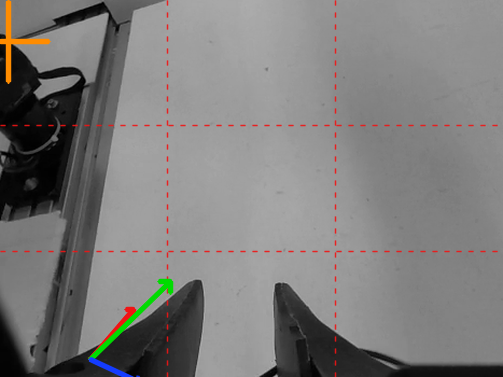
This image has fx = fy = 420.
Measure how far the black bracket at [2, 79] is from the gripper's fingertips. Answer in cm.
The fingertips are 44.8 cm from the black bracket at [2, 79].
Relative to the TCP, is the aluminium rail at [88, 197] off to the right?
No.
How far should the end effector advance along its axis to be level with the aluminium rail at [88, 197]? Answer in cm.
Still 27.7 cm.
